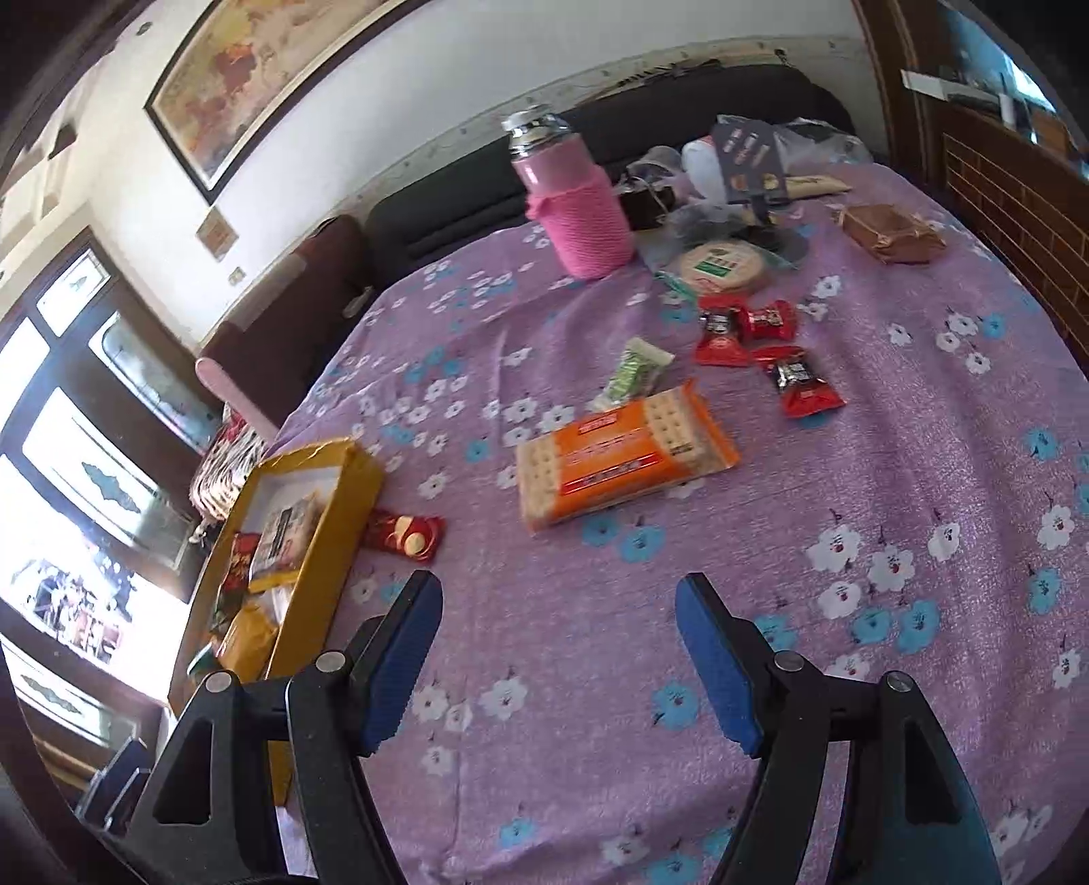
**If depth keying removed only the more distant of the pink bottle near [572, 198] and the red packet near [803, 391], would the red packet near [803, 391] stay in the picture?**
Yes.

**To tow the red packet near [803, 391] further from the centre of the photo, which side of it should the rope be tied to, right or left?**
Right.

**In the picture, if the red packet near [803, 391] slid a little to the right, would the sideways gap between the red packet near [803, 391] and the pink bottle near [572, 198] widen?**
Yes.

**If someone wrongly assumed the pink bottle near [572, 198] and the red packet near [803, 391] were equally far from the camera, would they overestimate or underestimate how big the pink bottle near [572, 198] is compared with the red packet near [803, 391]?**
Underestimate.

